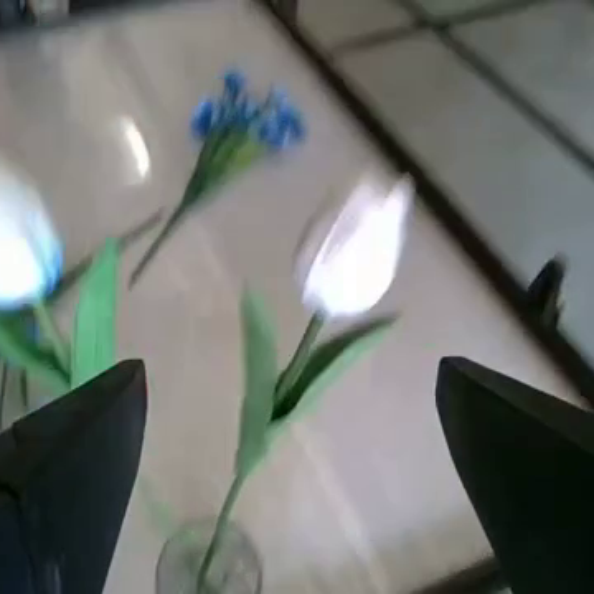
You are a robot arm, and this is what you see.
Input: If a scanner moves across this frame left to right, which of the white tulip at pixel x=353, y=240 or the stem at pixel x=207, y=561 gets scanned earlier? Format: JSON
Output: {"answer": "the stem"}
Input: Viewed upside down, would the stem at pixel x=207, y=561 look lower in the photo than the white tulip at pixel x=353, y=240? Format: JSON
Output: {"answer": "no"}
Input: Which direction would be a mistaken instruction for sliding from the stem at pixel x=207, y=561 over to the white tulip at pixel x=353, y=240 in this image, left or right? Format: JSON
Output: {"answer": "left"}
